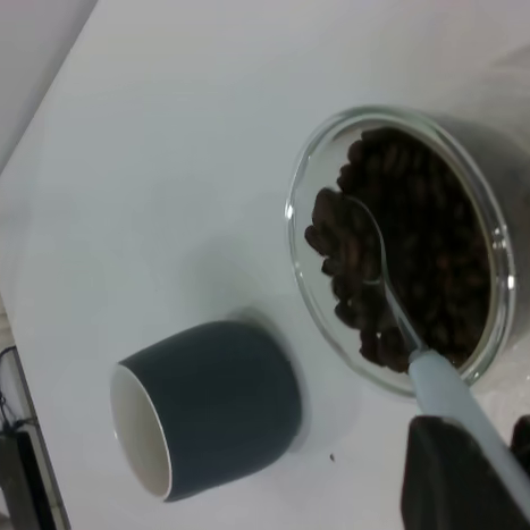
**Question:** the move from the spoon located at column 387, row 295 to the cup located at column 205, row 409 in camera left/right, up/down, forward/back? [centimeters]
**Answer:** 5.7 cm left, 6.2 cm down, 14.2 cm forward

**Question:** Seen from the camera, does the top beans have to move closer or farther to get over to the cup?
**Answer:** farther

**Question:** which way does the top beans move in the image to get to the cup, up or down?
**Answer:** down

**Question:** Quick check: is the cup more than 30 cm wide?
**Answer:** no

